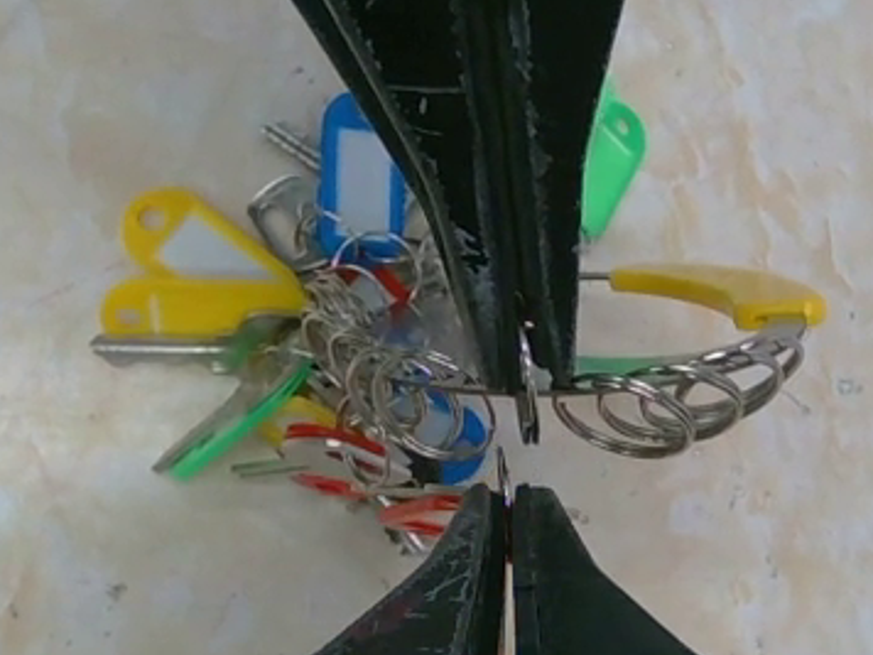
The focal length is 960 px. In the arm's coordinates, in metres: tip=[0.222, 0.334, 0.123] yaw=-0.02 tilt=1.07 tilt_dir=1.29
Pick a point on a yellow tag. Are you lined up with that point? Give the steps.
Yellow tag: at (190, 307)
Where the gripper would land if lowered straight down: (332, 507)
Error right in the image ≈ -0.038 m
Error up in the image ≈ 0.047 m
Image right, in the arm's axes = (cos(yaw), sin(yaw)) = (cos(-0.02), sin(-0.02)) = (1.000, -0.020)
Image up, in the arm's axes = (-sin(yaw), cos(yaw)) = (0.020, 1.000)
Move = error right × image right + error up × image up = -0.038 × (1.000, -0.020) + 0.047 × (0.020, 1.000) = (-0.037, 0.048) m
New position = tip + move = (0.222, 0.334) + (-0.037, 0.048) = (0.185, 0.382) m
Length of the move = √((-0.037)² + 0.048²) = 0.061 m
Lined up (within 0.02 m)? 0.061 ≥ 0.02, so no
